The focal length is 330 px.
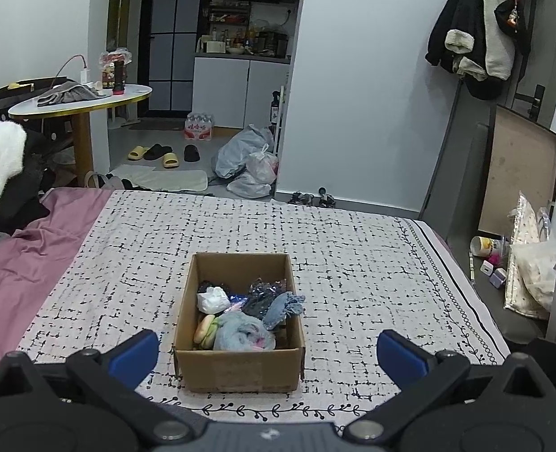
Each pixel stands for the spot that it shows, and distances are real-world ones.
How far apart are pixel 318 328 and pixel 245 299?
13.7 centimetres

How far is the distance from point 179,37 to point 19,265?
3.089 meters

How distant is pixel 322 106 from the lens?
165.6 centimetres

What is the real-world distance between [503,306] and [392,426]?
0.832 meters

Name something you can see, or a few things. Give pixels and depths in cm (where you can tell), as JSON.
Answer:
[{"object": "white black-patterned cover", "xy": [362, 267], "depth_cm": 71.5}, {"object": "round table", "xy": [132, 92]}, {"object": "open cardboard box", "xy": [237, 371], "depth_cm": 36.9}, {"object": "light blue cloth", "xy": [242, 333], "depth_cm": 42.1}, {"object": "yellow-green toy", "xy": [205, 329], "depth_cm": 43.9}]

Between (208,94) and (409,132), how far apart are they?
1.792 m

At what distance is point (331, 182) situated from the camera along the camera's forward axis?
6.176 feet

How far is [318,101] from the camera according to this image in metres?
1.644

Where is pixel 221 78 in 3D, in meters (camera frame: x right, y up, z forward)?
(-0.477, 1.283, 2.655)

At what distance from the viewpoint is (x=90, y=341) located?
1.395ft

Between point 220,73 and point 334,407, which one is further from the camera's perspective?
point 220,73

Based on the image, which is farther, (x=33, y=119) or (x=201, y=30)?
(x=201, y=30)

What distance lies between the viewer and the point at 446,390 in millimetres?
71

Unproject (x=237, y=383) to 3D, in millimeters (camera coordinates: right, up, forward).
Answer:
(-51, -197, 384)

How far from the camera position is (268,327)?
420 millimetres

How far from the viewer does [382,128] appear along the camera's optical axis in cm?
170.5

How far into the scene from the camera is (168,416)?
2.35 inches
